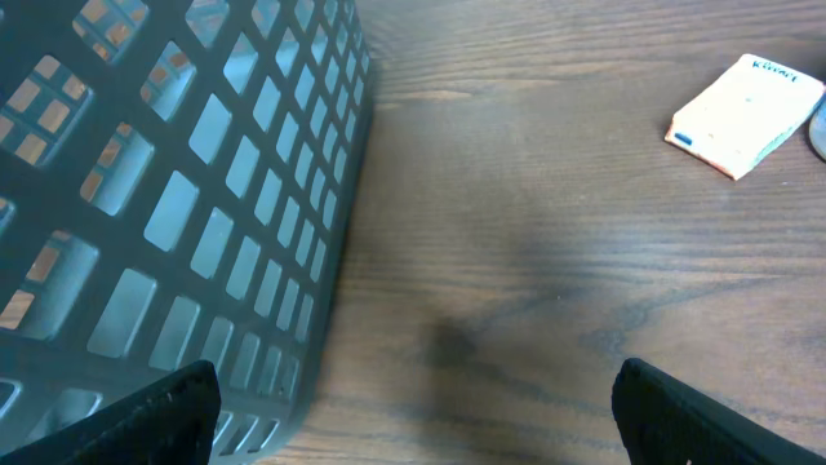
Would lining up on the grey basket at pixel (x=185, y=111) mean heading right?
no
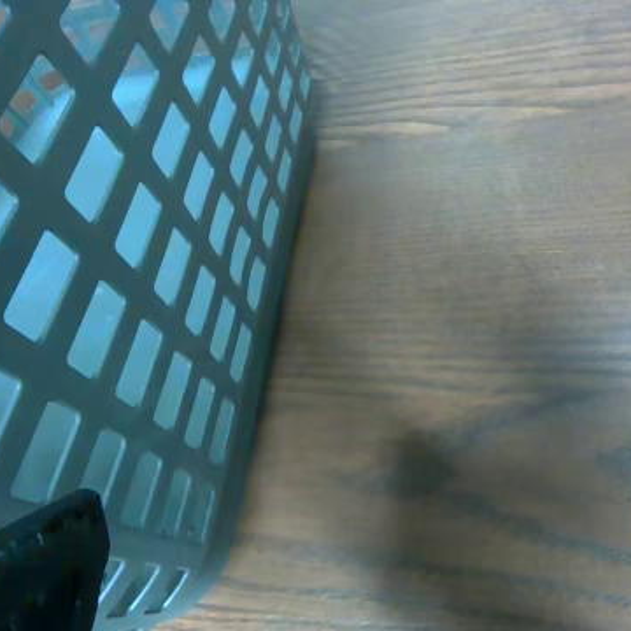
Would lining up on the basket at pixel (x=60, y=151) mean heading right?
no
